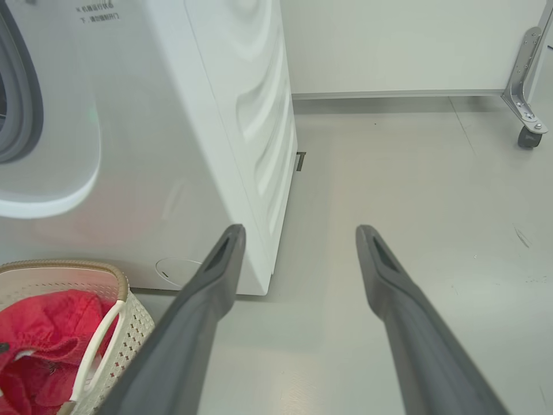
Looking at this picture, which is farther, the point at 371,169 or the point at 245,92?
the point at 371,169

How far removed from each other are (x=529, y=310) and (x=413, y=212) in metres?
0.238

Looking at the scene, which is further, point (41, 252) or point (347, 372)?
point (41, 252)

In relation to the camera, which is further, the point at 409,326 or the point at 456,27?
the point at 456,27

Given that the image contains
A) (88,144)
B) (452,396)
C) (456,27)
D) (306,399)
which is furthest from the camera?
(456,27)

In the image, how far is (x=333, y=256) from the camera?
50.4cm

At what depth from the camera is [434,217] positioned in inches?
21.24

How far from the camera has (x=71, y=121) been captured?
0.256 meters

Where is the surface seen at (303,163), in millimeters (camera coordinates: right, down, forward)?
(68, -109, 698)

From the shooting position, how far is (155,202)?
0.973 feet

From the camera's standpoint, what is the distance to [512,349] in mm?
366

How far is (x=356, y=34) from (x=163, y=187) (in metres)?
0.621

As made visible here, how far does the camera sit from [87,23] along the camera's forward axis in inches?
6.86

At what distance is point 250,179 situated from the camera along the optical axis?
1.151ft

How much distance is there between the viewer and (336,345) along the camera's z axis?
0.399 m

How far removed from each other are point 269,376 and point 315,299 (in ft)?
0.427

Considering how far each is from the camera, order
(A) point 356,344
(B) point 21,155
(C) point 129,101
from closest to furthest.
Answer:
(C) point 129,101 → (B) point 21,155 → (A) point 356,344

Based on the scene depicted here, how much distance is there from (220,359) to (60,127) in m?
0.348

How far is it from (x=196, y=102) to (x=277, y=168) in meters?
0.285

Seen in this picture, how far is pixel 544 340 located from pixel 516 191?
0.316 m

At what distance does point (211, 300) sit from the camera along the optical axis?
74 mm

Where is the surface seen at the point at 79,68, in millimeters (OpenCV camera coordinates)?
(-149, -105, 213)

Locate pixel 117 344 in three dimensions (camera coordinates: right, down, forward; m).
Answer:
(-0.181, 0.157, 0.323)
